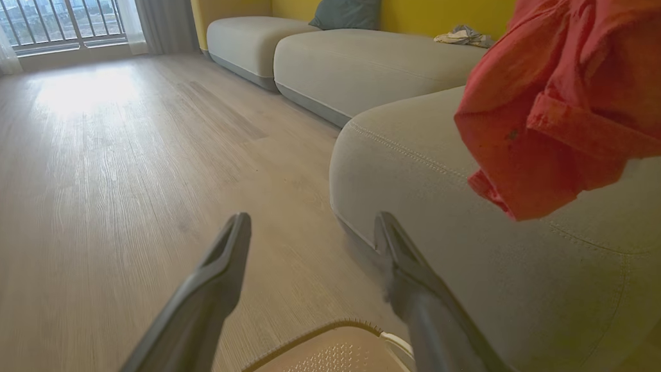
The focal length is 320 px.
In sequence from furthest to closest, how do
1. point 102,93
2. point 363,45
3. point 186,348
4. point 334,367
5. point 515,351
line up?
point 102,93
point 363,45
point 334,367
point 515,351
point 186,348

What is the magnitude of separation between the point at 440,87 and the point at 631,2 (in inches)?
33.87

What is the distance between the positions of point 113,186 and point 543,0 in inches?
48.59

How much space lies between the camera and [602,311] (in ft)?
1.151

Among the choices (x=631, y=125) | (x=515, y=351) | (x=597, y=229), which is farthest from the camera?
(x=515, y=351)

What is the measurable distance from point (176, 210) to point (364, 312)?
2.092ft

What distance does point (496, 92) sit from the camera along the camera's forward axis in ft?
0.661

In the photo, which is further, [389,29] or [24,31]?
[24,31]

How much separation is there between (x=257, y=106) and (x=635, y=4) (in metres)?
1.733

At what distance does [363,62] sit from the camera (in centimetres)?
116.4

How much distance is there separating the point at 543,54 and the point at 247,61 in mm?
2010

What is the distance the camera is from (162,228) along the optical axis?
0.874 meters

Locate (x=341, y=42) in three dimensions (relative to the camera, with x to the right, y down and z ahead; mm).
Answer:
(45, -633, 1382)

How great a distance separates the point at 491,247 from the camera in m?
0.422

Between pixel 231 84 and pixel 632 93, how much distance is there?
2222 mm

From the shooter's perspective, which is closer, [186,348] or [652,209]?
[186,348]

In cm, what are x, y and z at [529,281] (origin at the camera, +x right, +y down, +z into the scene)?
(24.4, 11.8, 39.1)

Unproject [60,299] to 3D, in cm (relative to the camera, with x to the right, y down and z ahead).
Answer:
(-60.5, 25.4, 67.0)

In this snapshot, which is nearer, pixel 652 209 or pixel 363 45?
pixel 652 209

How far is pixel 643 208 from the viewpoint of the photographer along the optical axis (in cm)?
37.4

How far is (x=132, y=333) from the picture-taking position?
1.970 ft

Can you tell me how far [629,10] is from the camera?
0.147 m

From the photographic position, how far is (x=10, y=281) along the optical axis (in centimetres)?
70.5
